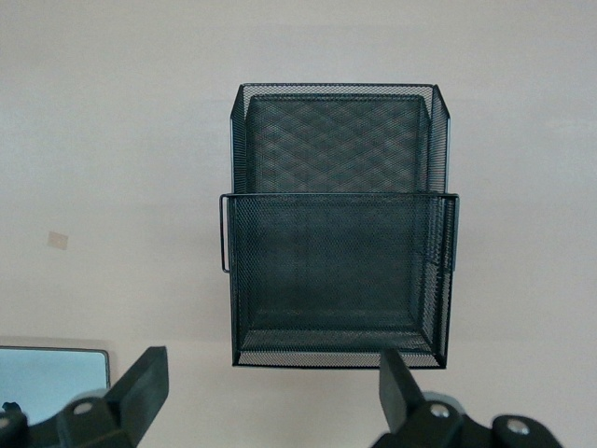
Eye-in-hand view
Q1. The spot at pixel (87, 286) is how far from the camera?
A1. ~56.4 cm

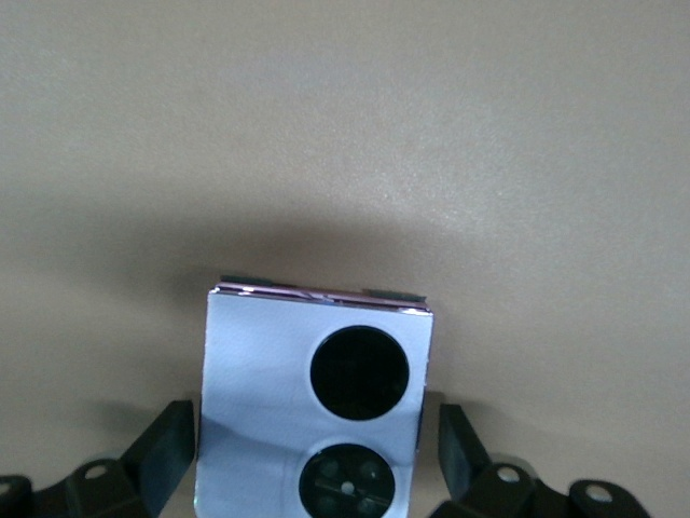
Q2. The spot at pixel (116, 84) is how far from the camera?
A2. ~14.3 cm

